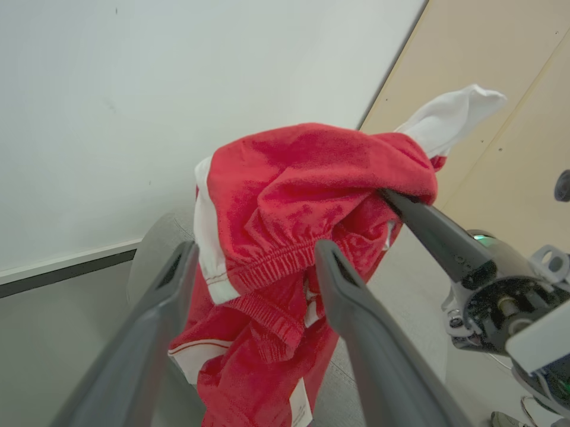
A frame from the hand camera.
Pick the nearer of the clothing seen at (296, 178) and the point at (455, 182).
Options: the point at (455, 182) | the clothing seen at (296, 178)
the clothing seen at (296, 178)

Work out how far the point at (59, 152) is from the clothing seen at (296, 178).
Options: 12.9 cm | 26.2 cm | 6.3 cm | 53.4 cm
53.4 cm

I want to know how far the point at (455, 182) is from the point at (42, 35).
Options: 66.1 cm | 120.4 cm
120.4 cm

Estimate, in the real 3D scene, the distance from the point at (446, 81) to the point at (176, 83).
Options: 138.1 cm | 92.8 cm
92.8 cm

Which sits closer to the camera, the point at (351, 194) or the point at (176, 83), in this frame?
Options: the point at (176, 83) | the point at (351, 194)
the point at (351, 194)

